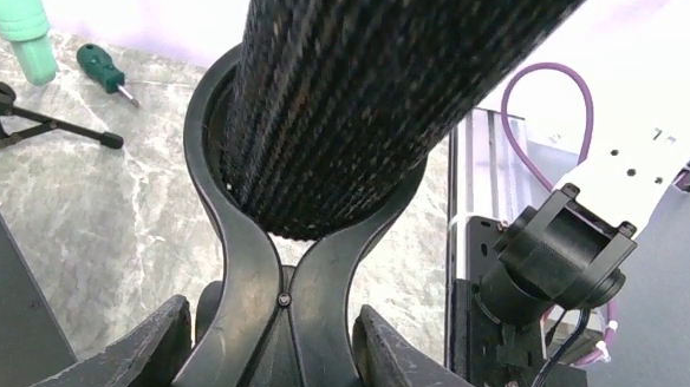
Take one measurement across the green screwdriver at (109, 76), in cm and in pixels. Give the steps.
Physical size ≈ 9.2 cm
Opposite edges: (80, 48), (139, 106)
Size in the image = √((139 − 80)² + (106 − 48)²) = 83 px
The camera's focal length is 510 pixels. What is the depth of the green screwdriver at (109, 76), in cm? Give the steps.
Depth = focal length × physical size ÷ size in the image = 510 × 9.2 ÷ 83 = 56.5 cm
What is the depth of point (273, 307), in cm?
11.0
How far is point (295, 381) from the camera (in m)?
0.110
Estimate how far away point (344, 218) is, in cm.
11.2
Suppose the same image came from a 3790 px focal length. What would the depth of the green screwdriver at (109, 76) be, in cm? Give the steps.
Depth = focal length × physical size ÷ size in the image = 3790 × 9.2 ÷ 83 = 420.1 cm
